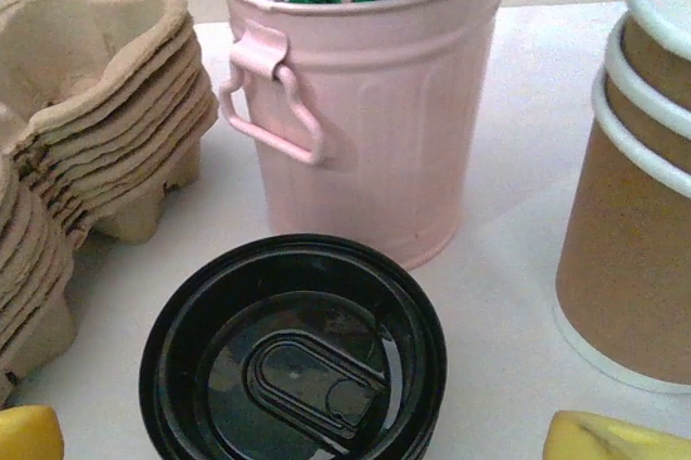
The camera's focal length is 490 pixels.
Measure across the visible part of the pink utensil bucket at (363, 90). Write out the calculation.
True span ≈ 8.9 cm
Edge pixels: (222, 112), (475, 112)
Apparent span = 475 - 222 = 253 px
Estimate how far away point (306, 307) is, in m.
0.173
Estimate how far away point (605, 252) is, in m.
0.141
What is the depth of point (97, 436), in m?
0.179
